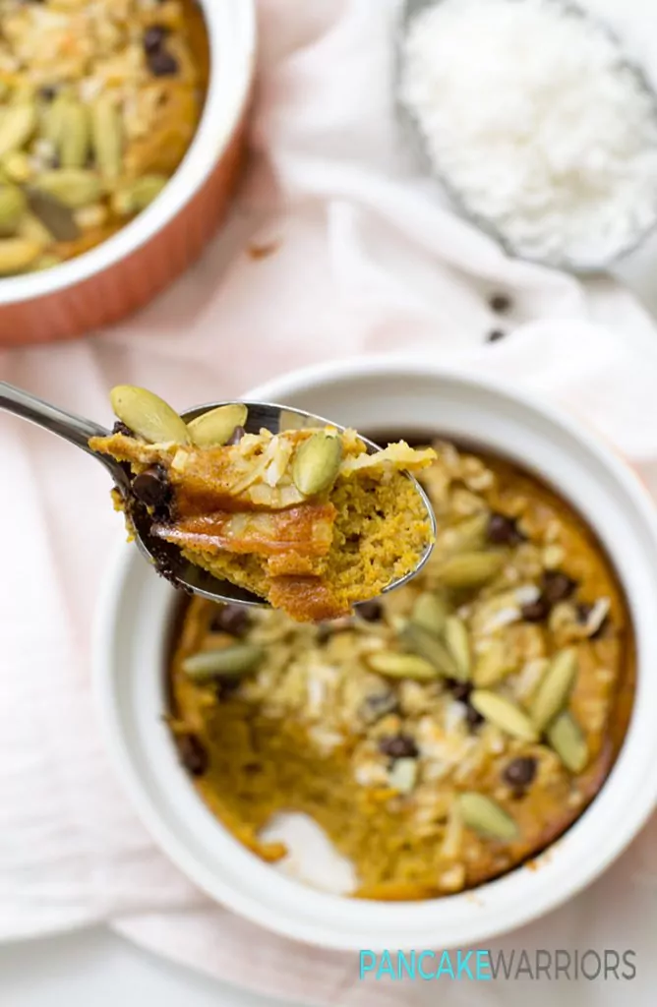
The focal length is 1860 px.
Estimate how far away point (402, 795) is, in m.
0.362
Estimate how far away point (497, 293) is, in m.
0.398
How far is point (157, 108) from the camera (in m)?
0.378
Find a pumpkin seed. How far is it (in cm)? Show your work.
Position in the image: (107, 137)
Edges: (103, 94), (111, 177)
Size in the image = √((111 - 103)² + (177 - 94)²) = 83 px
Actual size ≈ 1.7 cm
Distance = focal length · actual size / size in the image = 1860 · 1.7 / 83 = 38.1 cm
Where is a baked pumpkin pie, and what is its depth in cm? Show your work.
Position in the image: (423, 696)
Edges: (206, 800), (621, 595)
Size in the image = √((621 - 206)² + (800 - 595)²) = 463 px
Actual size ≈ 9.1 cm
Distance = focal length · actual size / size in the image = 1860 · 9.1 / 463 = 36.6 cm
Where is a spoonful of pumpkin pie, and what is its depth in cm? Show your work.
Position in the image: (268, 503)
Edges: (89, 445), (430, 548)
Size in the image = √((430 - 89)² + (548 - 445)²) = 356 px
Actual size ≈ 5.7 cm
Distance = focal length · actual size / size in the image = 1860 · 5.7 / 356 = 29.8 cm
